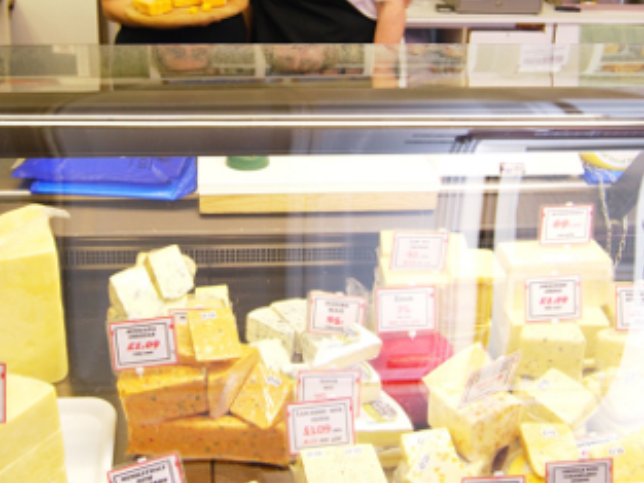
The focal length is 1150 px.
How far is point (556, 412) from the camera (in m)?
1.673
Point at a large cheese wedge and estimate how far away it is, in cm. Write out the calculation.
Position in the image: (13, 294)
Edge pixels: (3, 214), (25, 375)
Apparent span = √((25 - 3)² + (375 - 214)²) = 162 px
Real span ≈ 23.2 cm
Depth = focal length · real span / apparent span = 1150 · 23.2 / 162 = 164.7 cm
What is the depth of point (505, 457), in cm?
165.2
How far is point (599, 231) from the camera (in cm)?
176.9
